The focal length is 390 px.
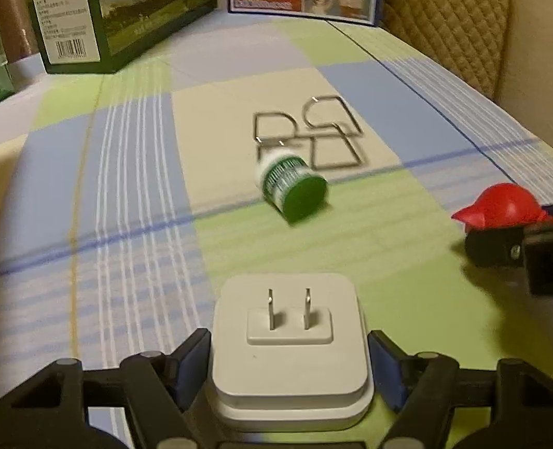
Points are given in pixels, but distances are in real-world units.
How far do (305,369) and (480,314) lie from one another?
106 mm

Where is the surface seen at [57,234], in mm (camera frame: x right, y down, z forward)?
(-140, 5, 221)

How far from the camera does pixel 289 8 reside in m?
0.502

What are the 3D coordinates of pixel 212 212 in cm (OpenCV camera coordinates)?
(-3.8, -0.7, 23.0)

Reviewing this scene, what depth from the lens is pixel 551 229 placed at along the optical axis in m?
0.101

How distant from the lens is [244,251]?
208 mm

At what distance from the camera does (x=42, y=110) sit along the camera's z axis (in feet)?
1.125

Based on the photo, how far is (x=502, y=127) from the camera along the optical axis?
0.995 ft

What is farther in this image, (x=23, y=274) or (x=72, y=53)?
(x=72, y=53)

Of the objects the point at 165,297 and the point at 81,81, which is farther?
the point at 81,81

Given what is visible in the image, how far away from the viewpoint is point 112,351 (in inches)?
6.53

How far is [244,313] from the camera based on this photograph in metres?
0.143

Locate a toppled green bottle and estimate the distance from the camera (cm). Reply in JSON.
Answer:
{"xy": [293, 186], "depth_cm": 20.8}

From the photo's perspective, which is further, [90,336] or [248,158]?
[248,158]

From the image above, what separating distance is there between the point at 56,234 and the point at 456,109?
344mm

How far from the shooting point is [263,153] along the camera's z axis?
270 mm

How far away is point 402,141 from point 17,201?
0.972 feet

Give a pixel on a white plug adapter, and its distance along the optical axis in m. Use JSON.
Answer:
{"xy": [289, 344], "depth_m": 0.132}

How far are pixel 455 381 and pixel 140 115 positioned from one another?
1.033ft
